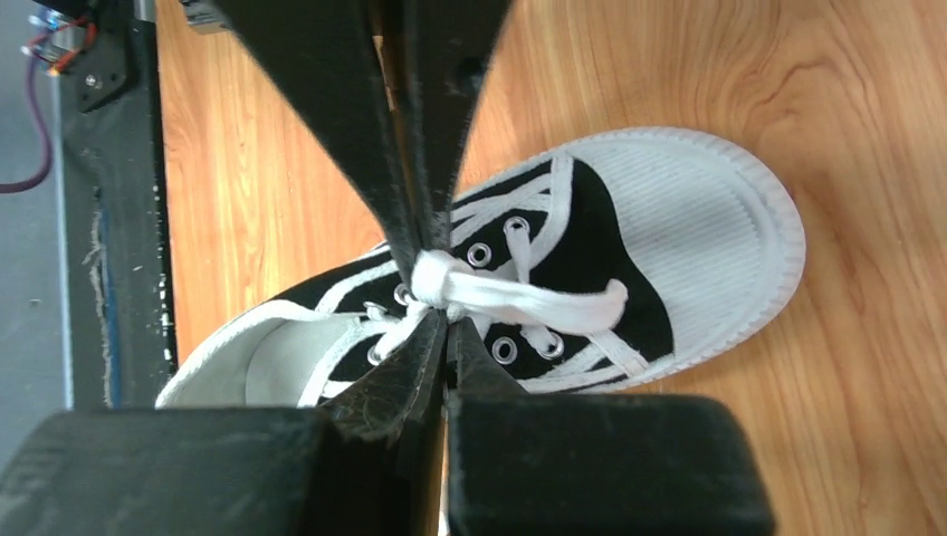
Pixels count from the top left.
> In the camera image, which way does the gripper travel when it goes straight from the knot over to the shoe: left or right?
Right.
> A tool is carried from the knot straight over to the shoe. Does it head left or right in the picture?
Right.
